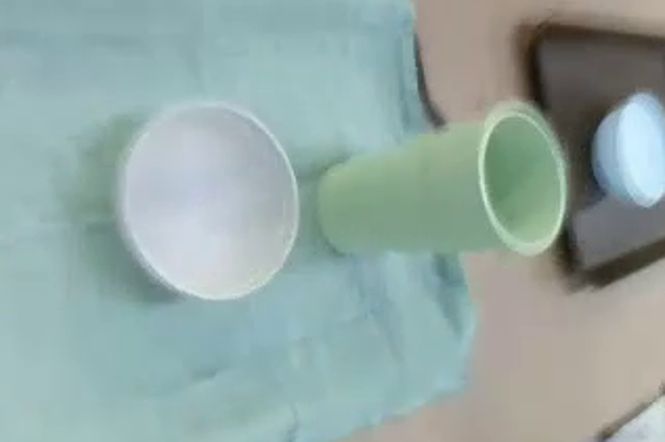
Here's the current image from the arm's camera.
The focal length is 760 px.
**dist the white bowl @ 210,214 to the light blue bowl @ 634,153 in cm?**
about 54.3 centimetres

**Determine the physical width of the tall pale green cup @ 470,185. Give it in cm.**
about 7.9 centimetres

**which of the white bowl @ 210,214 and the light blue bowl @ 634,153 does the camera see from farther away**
the light blue bowl

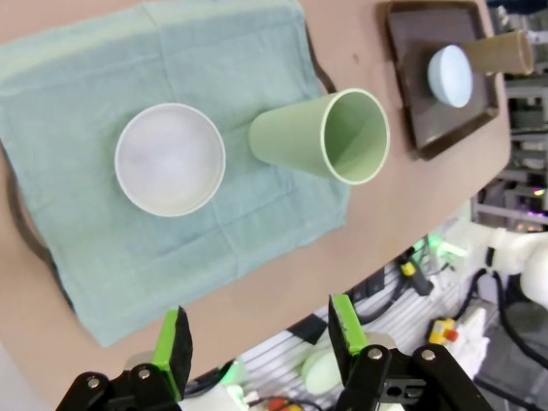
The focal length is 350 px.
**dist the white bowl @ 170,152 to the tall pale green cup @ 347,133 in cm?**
about 19.6 centimetres

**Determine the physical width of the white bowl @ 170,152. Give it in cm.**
about 12.5 centimetres

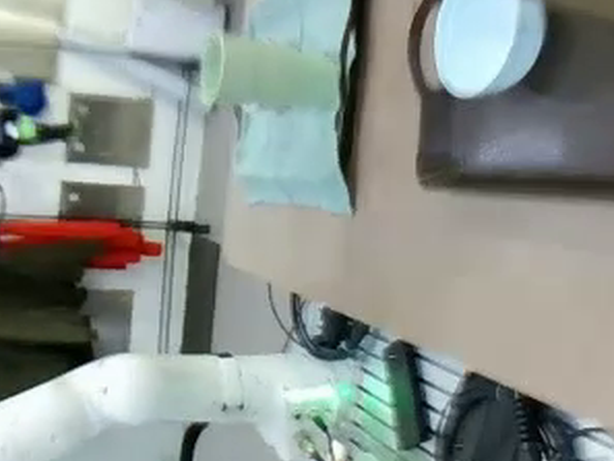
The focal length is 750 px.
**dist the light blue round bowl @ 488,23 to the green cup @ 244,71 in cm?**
about 36.7 centimetres

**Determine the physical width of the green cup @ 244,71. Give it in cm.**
about 7.6 centimetres

